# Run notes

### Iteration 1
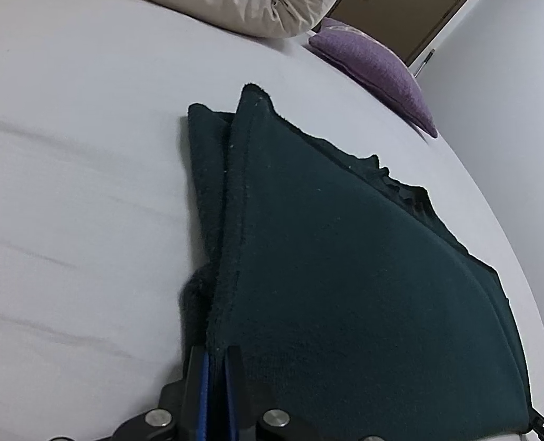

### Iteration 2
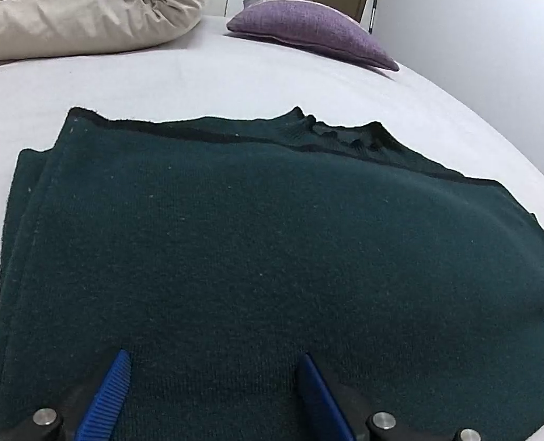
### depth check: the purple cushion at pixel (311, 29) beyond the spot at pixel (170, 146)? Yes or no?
Yes

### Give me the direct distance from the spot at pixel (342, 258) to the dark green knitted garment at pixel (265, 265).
Measured point to point, the spot at pixel (342, 258) and the dark green knitted garment at pixel (265, 265) are 0.036 m apart.

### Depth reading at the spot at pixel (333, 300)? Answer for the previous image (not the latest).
The depth of the spot at pixel (333, 300) is 0.166 m.

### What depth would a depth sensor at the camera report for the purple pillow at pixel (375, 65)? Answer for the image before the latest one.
From where the picture was taken, the purple pillow at pixel (375, 65) is about 0.726 m away.

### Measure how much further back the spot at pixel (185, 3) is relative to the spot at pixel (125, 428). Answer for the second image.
The difference in camera distance, the spot at pixel (185, 3) minus the spot at pixel (125, 428), is 0.315 m.

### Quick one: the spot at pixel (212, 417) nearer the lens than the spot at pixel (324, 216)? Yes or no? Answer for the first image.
Yes

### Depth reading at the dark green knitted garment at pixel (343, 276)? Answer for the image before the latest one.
The scene depth at the dark green knitted garment at pixel (343, 276) is 0.181 m.

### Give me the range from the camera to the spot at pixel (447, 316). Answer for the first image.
As far as I can tell, the spot at pixel (447, 316) is 0.224 m from the camera.

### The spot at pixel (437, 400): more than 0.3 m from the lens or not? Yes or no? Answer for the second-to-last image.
No

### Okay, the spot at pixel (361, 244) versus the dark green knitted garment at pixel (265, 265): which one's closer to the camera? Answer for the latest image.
Weighing the spot at pixel (361, 244) against the dark green knitted garment at pixel (265, 265) for camera distance, the nearer is the dark green knitted garment at pixel (265, 265).

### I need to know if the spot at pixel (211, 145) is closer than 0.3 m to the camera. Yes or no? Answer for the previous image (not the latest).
Yes

